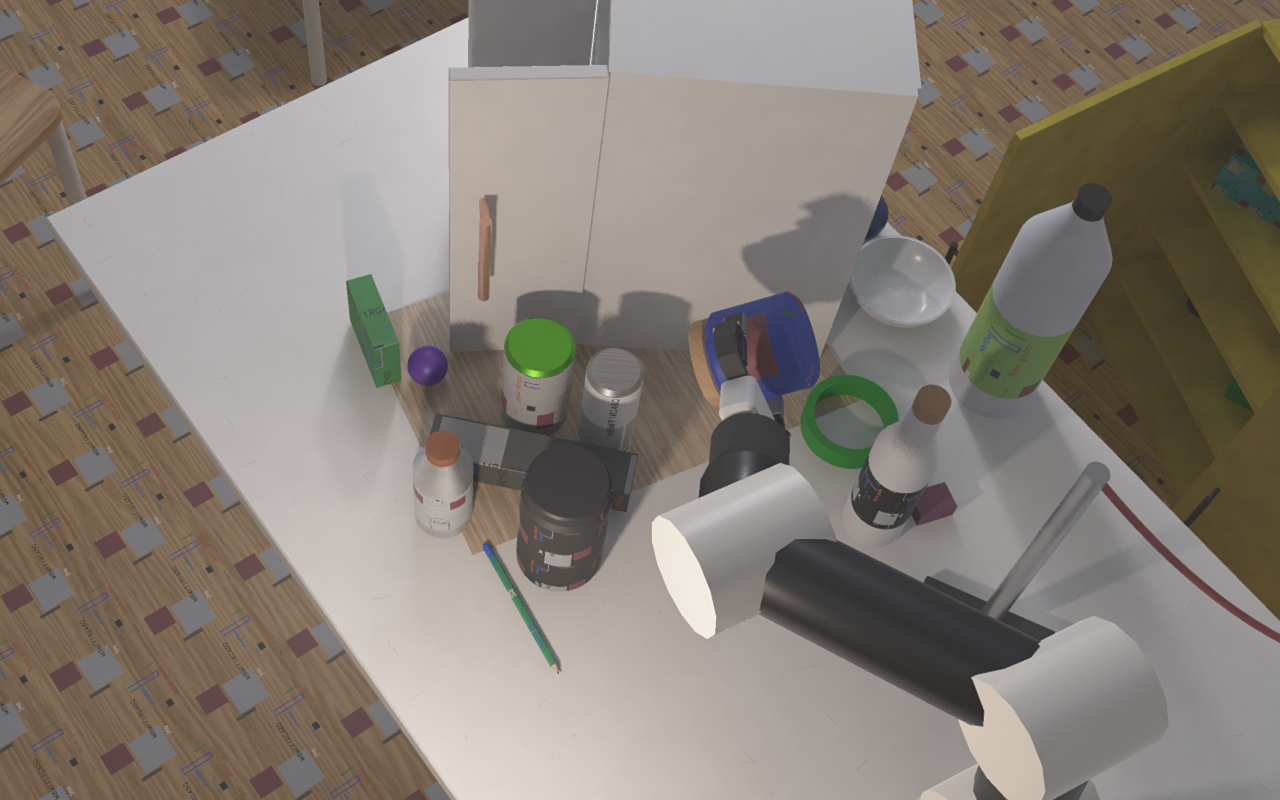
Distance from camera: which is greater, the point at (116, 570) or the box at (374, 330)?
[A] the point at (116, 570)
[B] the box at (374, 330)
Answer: A
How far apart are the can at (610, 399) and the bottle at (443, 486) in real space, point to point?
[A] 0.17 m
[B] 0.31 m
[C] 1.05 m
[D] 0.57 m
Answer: A
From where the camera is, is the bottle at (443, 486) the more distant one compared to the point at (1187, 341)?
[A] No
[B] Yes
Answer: A
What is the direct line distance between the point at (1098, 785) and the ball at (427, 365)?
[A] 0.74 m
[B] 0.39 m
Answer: A
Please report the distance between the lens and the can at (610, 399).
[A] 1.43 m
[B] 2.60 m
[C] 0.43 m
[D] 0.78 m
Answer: A
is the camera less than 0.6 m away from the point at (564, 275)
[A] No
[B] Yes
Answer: A
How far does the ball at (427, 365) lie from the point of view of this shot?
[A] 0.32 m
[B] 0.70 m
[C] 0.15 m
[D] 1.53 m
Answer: D
